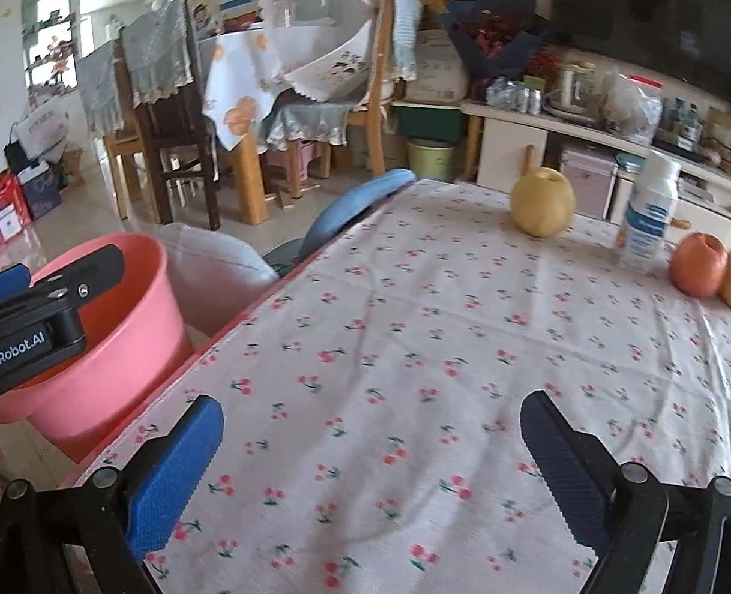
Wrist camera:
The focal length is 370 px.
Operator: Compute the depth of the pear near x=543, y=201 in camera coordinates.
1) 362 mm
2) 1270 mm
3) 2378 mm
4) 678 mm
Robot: 1
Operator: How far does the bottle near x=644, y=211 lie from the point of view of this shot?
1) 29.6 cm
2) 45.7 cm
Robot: 1
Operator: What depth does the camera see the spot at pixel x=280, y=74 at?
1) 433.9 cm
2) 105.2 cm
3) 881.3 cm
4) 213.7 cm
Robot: 2
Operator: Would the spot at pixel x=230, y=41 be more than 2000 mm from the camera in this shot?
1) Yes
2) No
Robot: 2
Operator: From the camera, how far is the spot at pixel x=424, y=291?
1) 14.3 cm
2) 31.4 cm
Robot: 2
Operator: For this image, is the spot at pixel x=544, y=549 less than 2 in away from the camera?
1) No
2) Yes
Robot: 1
